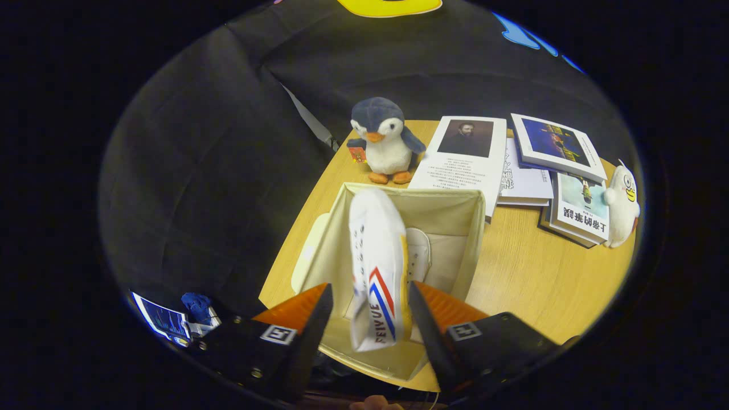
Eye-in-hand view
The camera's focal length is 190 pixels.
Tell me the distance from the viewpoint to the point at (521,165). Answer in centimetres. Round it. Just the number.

27

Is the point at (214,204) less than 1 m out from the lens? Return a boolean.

true

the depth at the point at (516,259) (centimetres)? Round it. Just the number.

26

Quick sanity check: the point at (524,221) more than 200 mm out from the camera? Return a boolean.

true

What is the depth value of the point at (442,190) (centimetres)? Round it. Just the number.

20

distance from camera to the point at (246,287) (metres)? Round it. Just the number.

0.79

